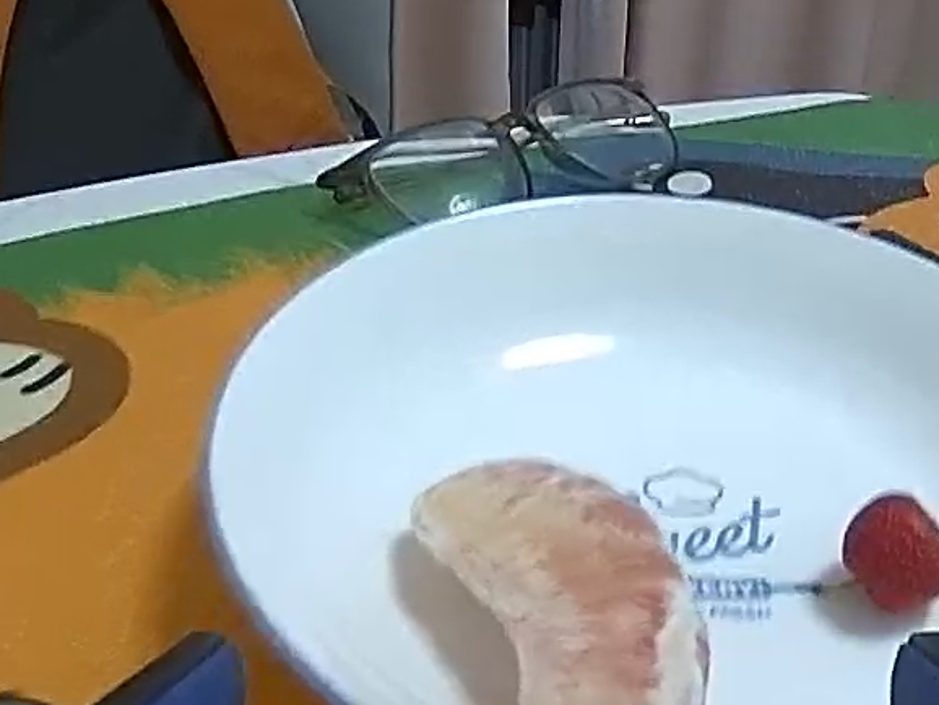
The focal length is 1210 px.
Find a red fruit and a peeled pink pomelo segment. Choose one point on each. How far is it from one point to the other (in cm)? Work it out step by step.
Red fruit: at (895, 553), depth ≈ 24.3 cm
Peeled pink pomelo segment: at (588, 596), depth ≈ 21.8 cm
Difference in the image plane ≈ 6.4 cm
Depth difference = 24.3 − 21.8 = 2.5 cm
Distance = √(difference in the image plane² + depth difference²) = √(6.4² + 2.5²) = 6.9 cm
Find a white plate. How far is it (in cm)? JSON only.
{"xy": [751, 369], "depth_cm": 31.5}
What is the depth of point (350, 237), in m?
0.386
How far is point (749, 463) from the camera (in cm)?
29.3
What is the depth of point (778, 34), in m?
1.803
